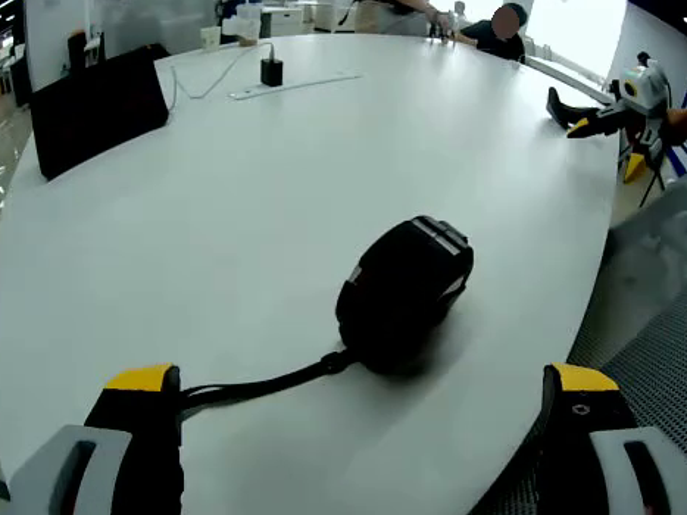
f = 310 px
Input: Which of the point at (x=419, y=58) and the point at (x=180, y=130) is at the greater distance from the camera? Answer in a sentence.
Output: That's the point at (x=419, y=58).
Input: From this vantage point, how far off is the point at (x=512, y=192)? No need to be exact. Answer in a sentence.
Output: It's roughly 14in from the lens.
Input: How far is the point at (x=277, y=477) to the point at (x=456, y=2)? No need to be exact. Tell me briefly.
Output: approx 232in
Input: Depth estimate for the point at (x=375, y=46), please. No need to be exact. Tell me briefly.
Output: Maybe 39in.
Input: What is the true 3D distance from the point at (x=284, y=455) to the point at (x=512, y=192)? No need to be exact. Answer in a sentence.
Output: The distance is about 15in.
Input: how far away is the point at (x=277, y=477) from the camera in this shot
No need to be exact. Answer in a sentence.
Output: The depth is 6in.
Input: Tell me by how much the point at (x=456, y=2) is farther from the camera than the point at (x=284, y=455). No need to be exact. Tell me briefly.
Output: Close to 137in.
